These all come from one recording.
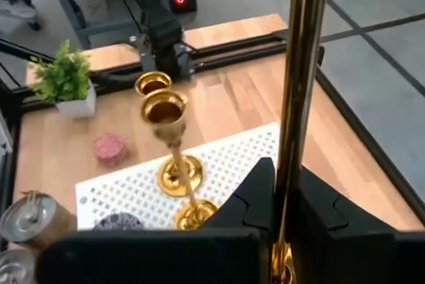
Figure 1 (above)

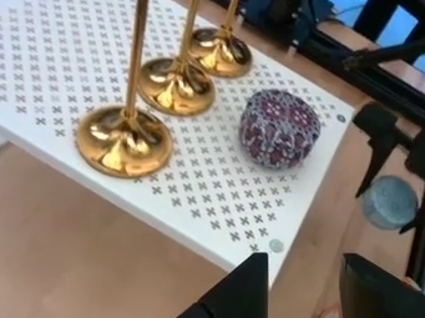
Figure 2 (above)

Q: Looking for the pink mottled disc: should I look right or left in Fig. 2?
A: right
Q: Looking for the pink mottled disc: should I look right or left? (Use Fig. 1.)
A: left
